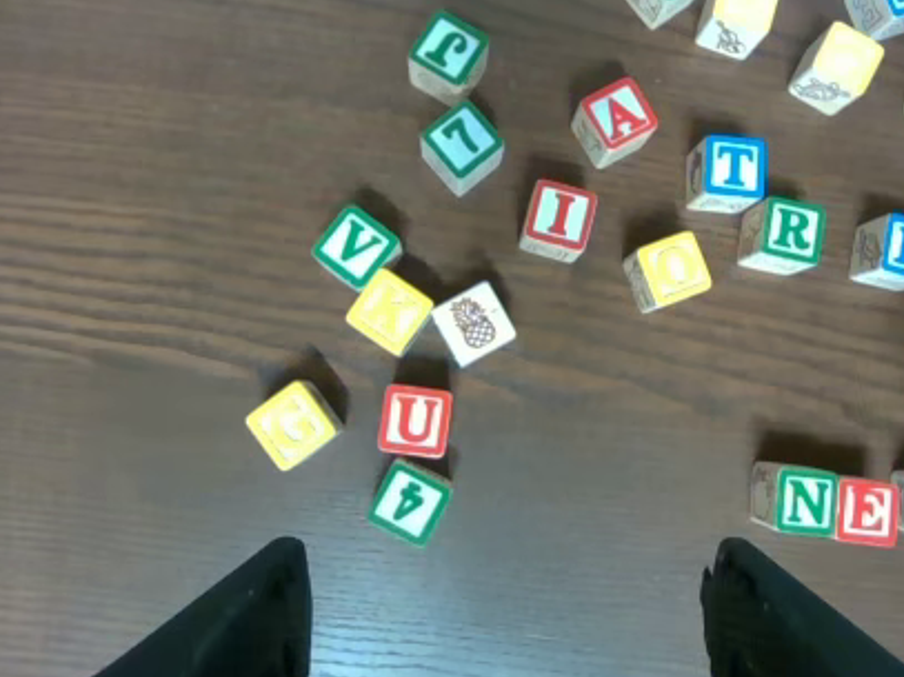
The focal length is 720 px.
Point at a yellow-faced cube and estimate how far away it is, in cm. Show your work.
Position in the image: (392, 309)
Edge pixels: (363, 293), (418, 331)
Span in pixels = sqrt((418 - 363)**2 + (331 - 293)**2) = 67 px
True span ~ 3.0 cm
Distance = focal length * true span / span in pixels = 720 * 3.0 / 67 = 32.2 cm
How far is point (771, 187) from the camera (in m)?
0.384
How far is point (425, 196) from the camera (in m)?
0.369
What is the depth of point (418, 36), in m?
0.377
